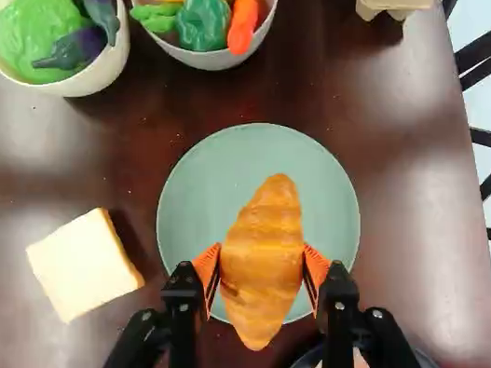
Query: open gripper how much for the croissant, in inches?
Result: Approximately 2.3 in.
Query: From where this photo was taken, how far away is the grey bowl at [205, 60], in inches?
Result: Approximately 9.8 in.
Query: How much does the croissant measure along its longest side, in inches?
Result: Approximately 5.0 in.
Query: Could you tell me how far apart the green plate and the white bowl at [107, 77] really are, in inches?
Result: Approximately 11.8 in.
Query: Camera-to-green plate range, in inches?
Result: Approximately 11.4 in.
